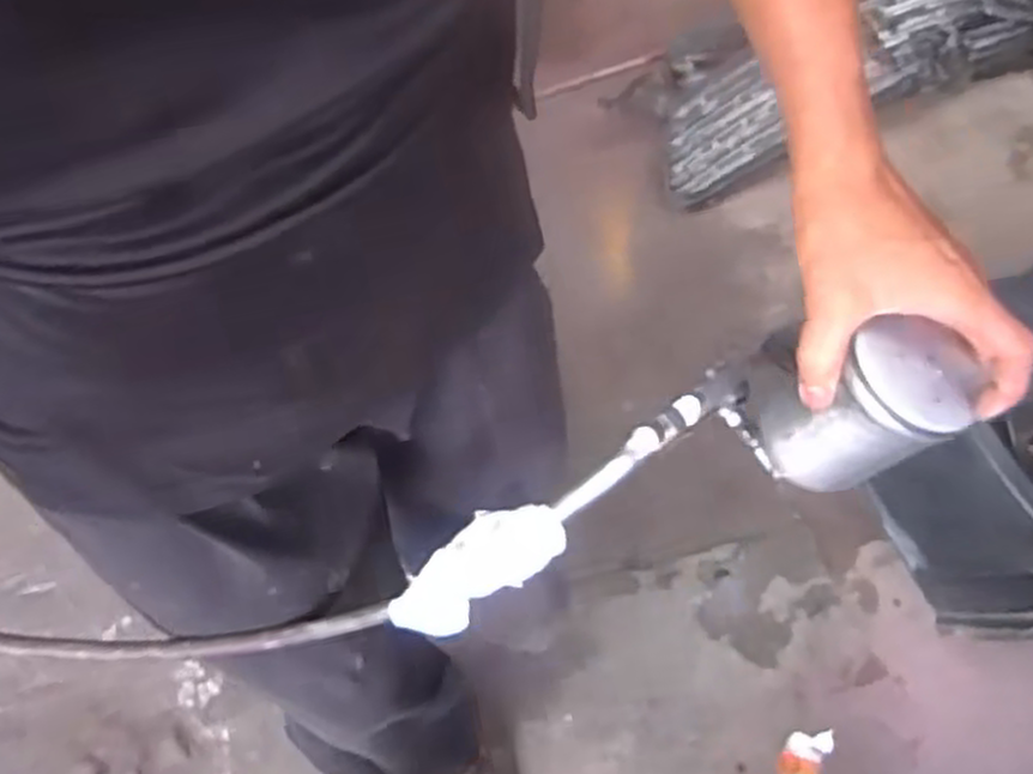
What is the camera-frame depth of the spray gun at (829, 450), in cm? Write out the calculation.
Edge pixels: (390, 603), (990, 381)
Physical span across the view ≈ 38.8 cm
Apparent span = √((990 − 390)² + (603 − 381)²) = 640 px
Focal length ≈ 910 px
Distance = focal length × physical span / apparent span = 910 × 38.8 / 640 = 55.2 cm
